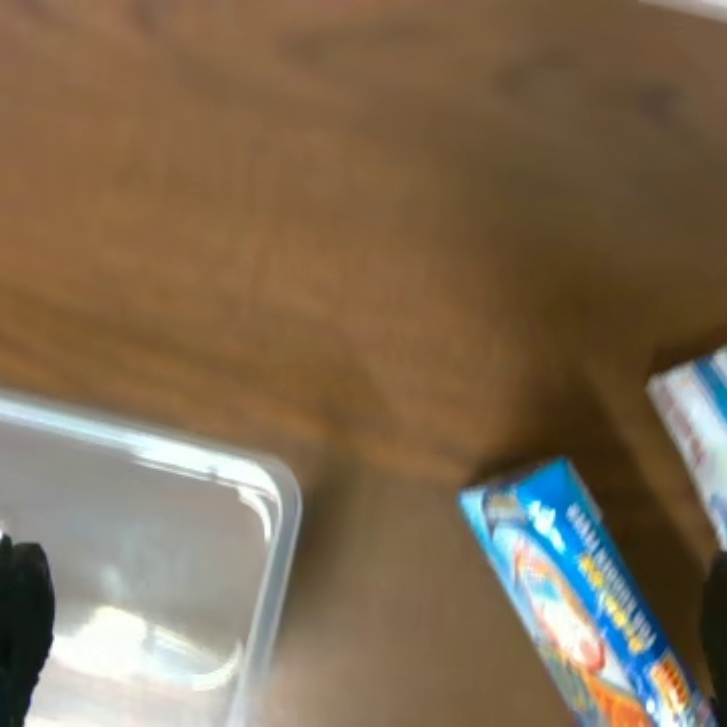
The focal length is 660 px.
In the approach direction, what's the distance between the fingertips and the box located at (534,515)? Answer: 14.0 centimeters
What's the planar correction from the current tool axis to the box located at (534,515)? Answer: Right by 6.3 centimeters, then down by 9.3 centimeters
